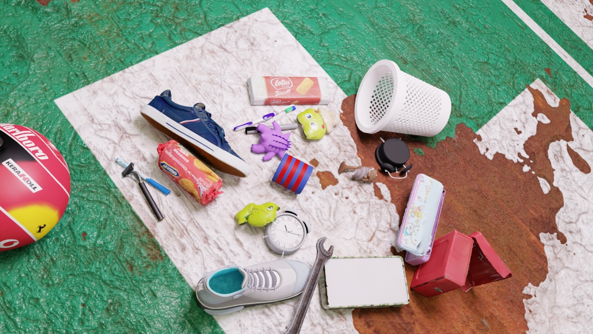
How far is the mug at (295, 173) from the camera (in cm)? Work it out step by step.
Edge pixels: (278, 166), (307, 181)
Real size across the view ≈ 8.0 cm
Size in the image = √((307 − 278)² + (181 − 166)²) = 33 px
Focal length ≈ 430 px
Depth = focal length × real size ÷ size in the image = 430 × 8.0 ÷ 33 = 104.2 cm
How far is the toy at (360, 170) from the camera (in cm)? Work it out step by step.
Edge pixels: (338, 168), (376, 176)
Real size across the view ≈ 10.1 cm
Size in the image = √((376 − 338)² + (176 − 168)²) = 39 px
Depth = focal length × real size ÷ size in the image = 430 × 10.1 ÷ 39 = 111.4 cm
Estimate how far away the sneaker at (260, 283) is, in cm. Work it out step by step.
Edge pixels: (196, 297), (310, 270)
Real size across the view ≈ 23.7 cm
Size in the image = √((310 − 196)² + (297 − 270)²) = 117 px
Depth = focal length × real size ÷ size in the image = 430 × 23.7 ÷ 117 = 87.1 cm
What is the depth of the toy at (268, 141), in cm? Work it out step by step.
Edge pixels: (264, 124), (264, 161)
Real size across the view ≈ 9.3 cm
Size in the image = 161 − 124 = 37 px
Depth = focal length × real size ÷ size in the image = 430 × 9.3 ÷ 37 = 108.1 cm
